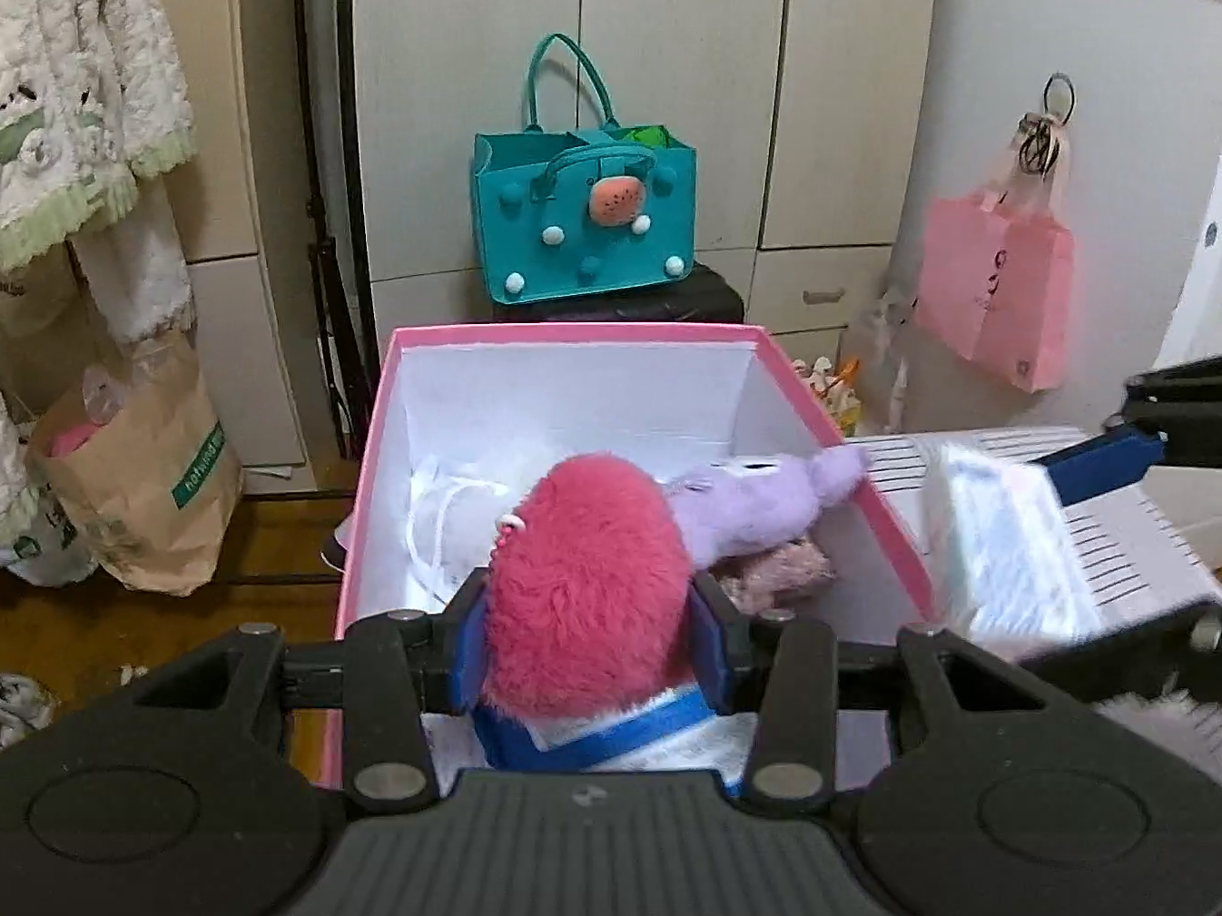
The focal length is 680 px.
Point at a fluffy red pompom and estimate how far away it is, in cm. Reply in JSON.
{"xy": [588, 586], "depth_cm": 13.4}
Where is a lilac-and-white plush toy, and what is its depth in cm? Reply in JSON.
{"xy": [745, 503], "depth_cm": 24.9}
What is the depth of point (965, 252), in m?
0.990
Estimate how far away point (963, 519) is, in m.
0.150
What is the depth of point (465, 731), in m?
0.258
